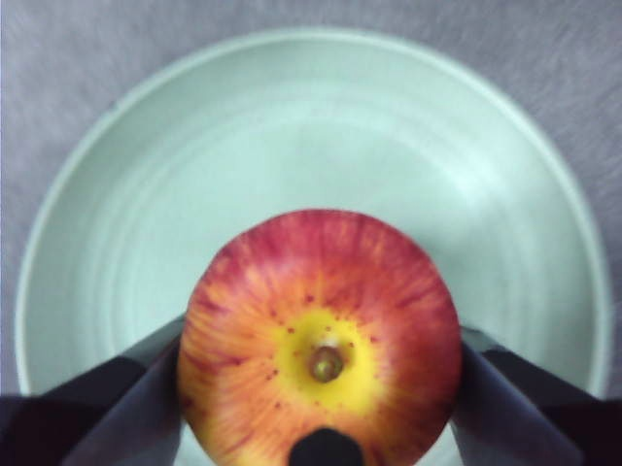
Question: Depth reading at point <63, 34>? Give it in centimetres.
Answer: About 22.0 cm.

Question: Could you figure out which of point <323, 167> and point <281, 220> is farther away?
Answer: Point <323, 167>.

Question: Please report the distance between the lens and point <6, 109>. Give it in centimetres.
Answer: About 21.2 cm.

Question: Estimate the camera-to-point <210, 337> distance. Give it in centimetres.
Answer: About 9.2 cm.

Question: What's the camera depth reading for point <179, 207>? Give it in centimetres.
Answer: About 18.8 cm.

